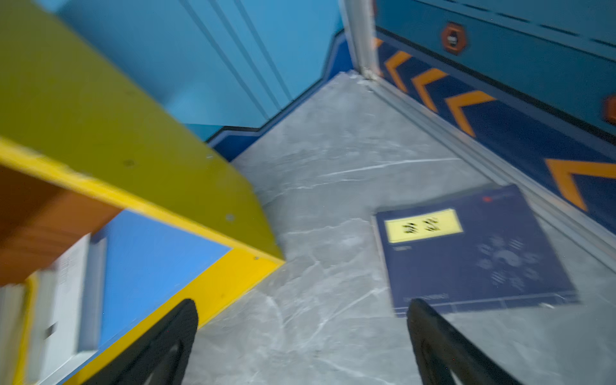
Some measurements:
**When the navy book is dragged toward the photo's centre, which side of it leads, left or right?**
left

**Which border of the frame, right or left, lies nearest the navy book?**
right

